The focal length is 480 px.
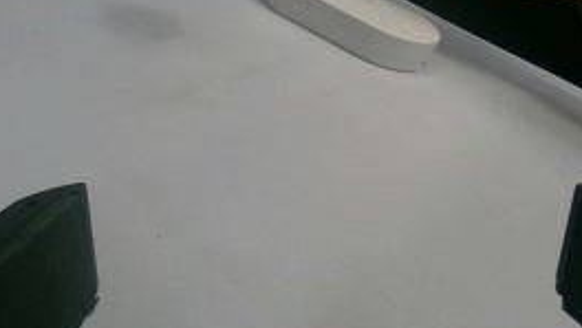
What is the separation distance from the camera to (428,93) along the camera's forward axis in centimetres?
40.3

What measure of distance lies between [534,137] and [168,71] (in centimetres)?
30.2

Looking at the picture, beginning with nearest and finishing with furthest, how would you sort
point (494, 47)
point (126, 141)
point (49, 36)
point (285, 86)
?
point (126, 141) → point (49, 36) → point (285, 86) → point (494, 47)

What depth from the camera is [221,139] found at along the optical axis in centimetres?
26.1

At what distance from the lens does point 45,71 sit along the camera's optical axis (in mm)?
258

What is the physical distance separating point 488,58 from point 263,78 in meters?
0.319

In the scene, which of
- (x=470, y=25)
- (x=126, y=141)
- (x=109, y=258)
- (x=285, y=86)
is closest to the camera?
(x=109, y=258)

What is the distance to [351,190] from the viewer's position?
0.263 meters

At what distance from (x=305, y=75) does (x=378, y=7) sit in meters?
0.138

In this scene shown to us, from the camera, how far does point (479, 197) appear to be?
30.1cm

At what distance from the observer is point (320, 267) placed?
21.2 cm

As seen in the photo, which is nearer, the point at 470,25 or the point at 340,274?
the point at 340,274

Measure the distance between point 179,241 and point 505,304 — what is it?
0.520ft

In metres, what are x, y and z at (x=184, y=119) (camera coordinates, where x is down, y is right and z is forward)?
(-0.025, -0.060, 0.265)

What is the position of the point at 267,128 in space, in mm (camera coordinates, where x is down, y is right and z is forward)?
(-21, -14, 285)

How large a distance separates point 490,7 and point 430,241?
48.0 centimetres

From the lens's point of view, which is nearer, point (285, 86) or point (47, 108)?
point (47, 108)

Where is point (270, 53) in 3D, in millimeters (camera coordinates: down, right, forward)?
(-84, -16, 365)

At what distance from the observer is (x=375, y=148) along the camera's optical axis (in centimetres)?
30.6

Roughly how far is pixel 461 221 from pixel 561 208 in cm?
9.8

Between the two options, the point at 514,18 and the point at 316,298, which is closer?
the point at 316,298

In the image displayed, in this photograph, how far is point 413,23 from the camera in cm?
44.0

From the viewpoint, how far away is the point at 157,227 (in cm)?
20.0
